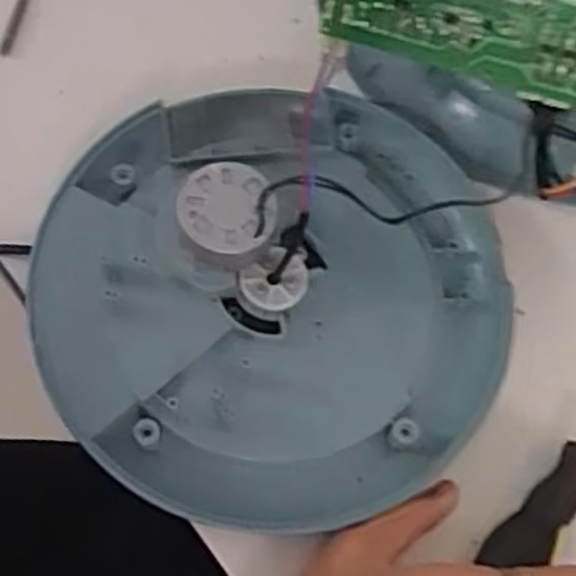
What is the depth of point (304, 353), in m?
0.410
